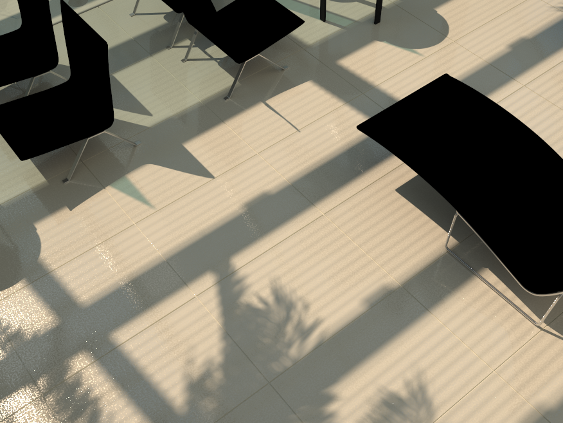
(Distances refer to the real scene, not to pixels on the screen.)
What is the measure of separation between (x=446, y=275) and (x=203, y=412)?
1.87 meters

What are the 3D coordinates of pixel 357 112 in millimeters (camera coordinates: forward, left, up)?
(4927, -639, 815)

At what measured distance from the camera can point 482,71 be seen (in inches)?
205

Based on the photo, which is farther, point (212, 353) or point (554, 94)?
point (554, 94)

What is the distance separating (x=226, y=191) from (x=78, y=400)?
188 centimetres

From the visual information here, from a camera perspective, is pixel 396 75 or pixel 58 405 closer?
pixel 58 405

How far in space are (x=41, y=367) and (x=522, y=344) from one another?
3.06 meters

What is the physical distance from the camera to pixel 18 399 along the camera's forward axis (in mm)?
3339

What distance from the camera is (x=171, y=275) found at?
3905 mm

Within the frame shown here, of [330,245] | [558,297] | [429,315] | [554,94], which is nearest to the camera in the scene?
[558,297]

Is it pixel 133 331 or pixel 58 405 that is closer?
pixel 58 405

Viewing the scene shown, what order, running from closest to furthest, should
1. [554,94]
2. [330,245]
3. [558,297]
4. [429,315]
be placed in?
1. [558,297]
2. [429,315]
3. [330,245]
4. [554,94]

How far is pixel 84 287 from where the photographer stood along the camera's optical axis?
387 centimetres

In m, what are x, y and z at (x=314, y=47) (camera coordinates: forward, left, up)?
(5.53, -0.31, 1.49)

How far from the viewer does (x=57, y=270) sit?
398 cm

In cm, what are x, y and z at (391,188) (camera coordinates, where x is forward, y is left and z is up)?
(435, -84, 17)

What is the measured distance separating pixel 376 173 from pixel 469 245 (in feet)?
3.07

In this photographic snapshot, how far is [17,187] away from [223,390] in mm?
2419

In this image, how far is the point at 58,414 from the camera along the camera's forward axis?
3265mm

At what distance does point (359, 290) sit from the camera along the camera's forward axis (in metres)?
3.76

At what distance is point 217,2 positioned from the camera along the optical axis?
19.9ft

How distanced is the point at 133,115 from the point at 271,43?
1316 millimetres

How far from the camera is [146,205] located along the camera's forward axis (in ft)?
14.2
